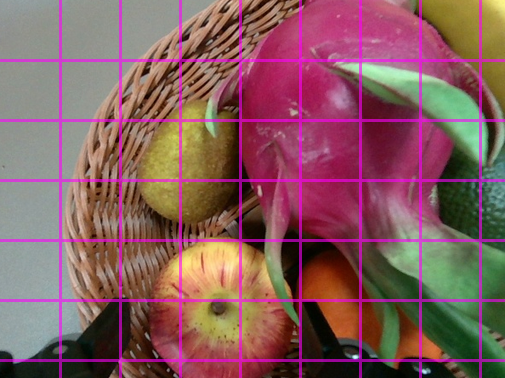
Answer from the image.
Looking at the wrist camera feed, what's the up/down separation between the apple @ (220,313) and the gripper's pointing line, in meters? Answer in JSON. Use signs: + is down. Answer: {"down_m": -0.012}
